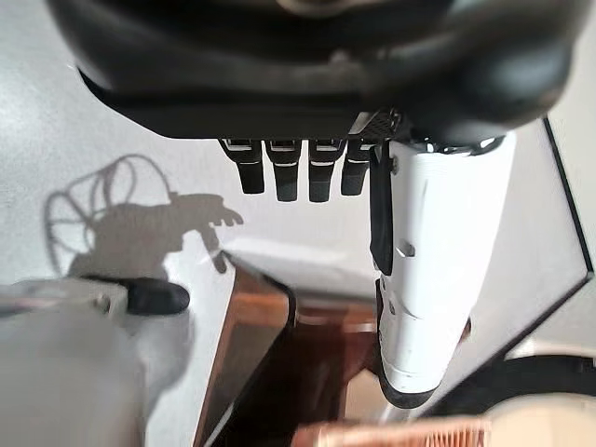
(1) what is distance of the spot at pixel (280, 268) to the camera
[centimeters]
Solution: 74.6 cm.
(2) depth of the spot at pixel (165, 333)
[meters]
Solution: 0.609 m.
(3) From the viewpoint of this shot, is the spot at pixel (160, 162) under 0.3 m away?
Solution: No.
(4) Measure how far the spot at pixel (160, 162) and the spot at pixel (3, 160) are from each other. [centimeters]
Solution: 25.0 cm.
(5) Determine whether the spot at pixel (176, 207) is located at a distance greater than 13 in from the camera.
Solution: Yes.
